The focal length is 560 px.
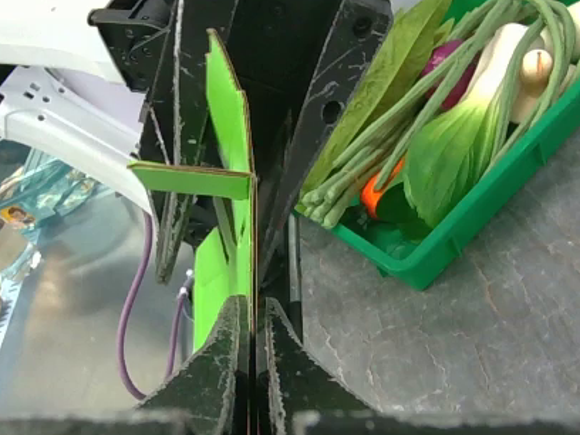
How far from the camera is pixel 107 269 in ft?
2.51

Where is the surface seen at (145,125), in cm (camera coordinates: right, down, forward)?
(-6.5, -4.1, 25.0)

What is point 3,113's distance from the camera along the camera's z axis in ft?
1.51

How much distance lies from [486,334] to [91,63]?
0.38 meters

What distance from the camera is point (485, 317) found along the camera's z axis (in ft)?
1.59

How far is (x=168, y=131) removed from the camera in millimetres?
237

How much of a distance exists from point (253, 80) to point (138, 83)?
15.1 centimetres

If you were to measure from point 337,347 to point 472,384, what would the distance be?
0.424ft

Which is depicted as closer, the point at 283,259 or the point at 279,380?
the point at 279,380

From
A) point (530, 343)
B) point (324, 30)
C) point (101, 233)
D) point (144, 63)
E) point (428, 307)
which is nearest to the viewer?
point (324, 30)

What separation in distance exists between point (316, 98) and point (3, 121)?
14.07 inches

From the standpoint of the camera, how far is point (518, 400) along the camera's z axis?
1.415 ft

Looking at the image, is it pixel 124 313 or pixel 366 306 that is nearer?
pixel 366 306

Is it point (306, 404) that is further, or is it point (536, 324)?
point (536, 324)

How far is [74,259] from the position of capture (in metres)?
0.81

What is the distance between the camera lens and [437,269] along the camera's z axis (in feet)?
1.70

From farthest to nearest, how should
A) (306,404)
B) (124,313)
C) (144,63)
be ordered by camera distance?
(124,313) → (144,63) → (306,404)

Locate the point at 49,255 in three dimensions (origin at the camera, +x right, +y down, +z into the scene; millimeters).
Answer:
(-381, 60, 855)

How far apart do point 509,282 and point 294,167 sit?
1.137 feet

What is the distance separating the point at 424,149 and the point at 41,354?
1.798 feet

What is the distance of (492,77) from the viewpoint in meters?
0.55

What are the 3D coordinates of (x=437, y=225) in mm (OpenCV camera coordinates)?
(132, 8, 508)

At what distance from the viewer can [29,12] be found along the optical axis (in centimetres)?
36.1
